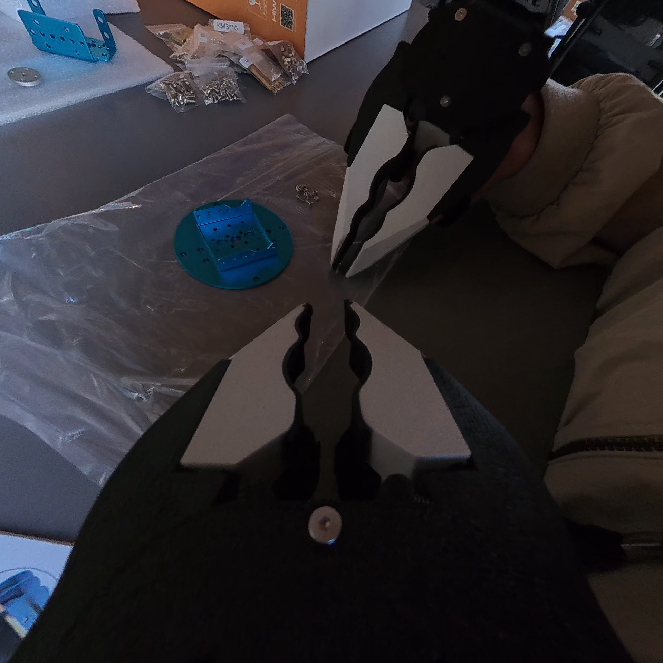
Q1. closer to camera: the white foam sheet near (71,93) or the spot at (267,49)?
A1. white foam sheet near (71,93)

Q2. If you measured from the camera, would the teal round plate near (190,258) or the silver disc near (23,77) be closer?
A2. teal round plate

Q3. What's the range from the camera to the spot at (379,262)? Give it in centimeters. A rough figure will do. Leave out the unit.
A3. 22

Q4. How far is the orange-and-white box near (340,28) from where the picture was taken? Give it in centimeters. A rough figure will do. Leave out the unit.
A4. 35

Q5. distance from camera to the spot at (440,530)? Give it in centimeters. A rough figure will do. Leave out the unit.
A5. 5

Q6. The blue perforated bracket near (233,240) is it farther from camera than the spot at (234,573)?
A6. Yes

Q7. In this image, which is closer: the spot at (636,297) or the spot at (58,300)?
A7. spot at (58,300)

